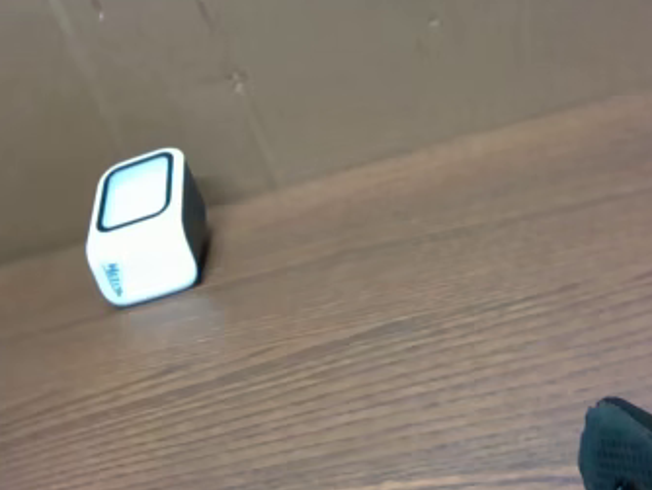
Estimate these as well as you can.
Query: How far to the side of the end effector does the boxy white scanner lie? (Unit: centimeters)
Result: left by 11.0 centimeters
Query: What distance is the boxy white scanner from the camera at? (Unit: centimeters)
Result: 52.3 centimeters
